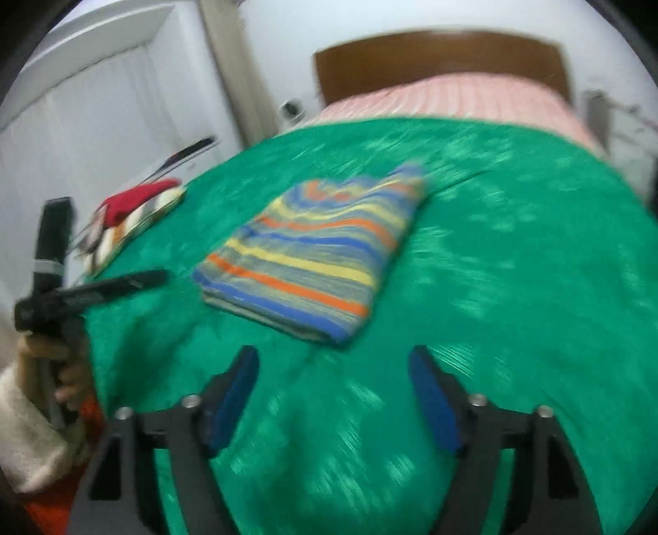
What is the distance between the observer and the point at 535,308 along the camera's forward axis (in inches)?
5.83

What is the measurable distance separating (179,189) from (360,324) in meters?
0.751

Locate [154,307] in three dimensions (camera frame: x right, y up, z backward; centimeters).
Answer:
(-22.9, -3.4, -26.7)

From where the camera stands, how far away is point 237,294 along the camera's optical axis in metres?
0.218

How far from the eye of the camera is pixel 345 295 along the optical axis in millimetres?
186

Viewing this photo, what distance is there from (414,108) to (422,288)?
4.133 feet

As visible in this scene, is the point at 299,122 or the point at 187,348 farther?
the point at 299,122

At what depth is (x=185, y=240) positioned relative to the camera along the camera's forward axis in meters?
0.392

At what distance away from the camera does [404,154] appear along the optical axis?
461mm

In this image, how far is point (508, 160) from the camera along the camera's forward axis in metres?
0.368

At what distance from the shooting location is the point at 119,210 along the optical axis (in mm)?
514

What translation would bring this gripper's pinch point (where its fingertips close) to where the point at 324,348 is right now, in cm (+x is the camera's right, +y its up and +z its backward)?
(-0.6, -1.1, -4.6)

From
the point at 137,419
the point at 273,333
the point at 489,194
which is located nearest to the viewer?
the point at 137,419

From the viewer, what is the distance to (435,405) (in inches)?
3.07

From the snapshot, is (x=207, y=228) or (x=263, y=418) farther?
(x=207, y=228)

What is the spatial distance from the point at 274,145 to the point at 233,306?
862 millimetres

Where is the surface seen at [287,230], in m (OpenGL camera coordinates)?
(-0.048, 0.055, -0.270)

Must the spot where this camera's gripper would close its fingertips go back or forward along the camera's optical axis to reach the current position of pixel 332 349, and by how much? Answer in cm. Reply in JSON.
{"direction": "forward", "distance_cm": 4.4}

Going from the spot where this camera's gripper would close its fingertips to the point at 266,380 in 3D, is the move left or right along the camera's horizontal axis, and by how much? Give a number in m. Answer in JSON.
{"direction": "left", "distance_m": 0.047}

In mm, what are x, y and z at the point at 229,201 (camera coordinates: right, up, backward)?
(-210, 164, -475)

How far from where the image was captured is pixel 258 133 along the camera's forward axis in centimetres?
198.6

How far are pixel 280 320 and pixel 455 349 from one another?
0.427ft

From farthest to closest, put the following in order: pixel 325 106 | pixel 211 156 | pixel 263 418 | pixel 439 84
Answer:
1. pixel 211 156
2. pixel 325 106
3. pixel 439 84
4. pixel 263 418

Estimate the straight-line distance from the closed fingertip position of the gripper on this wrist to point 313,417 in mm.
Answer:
48

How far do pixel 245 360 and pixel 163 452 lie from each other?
13.7 cm

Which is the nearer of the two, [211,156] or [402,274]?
[402,274]

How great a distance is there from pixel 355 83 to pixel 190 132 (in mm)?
1649
